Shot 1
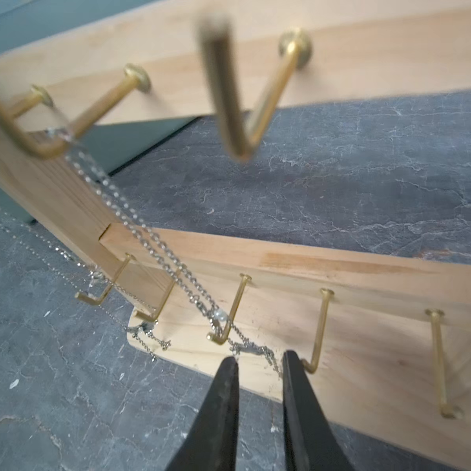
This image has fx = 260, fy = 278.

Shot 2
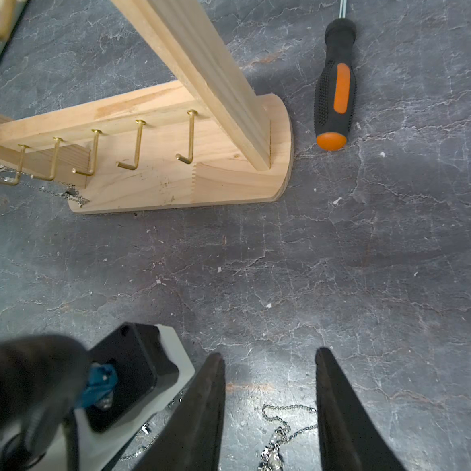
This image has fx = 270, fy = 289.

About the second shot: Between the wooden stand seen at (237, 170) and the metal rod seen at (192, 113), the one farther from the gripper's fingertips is the wooden stand.
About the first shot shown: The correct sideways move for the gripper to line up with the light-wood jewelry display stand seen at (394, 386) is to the right.
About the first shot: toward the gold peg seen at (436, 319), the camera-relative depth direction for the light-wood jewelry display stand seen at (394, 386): closer
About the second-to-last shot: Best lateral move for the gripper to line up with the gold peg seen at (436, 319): right.
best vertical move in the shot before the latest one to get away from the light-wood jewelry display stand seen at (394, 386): up
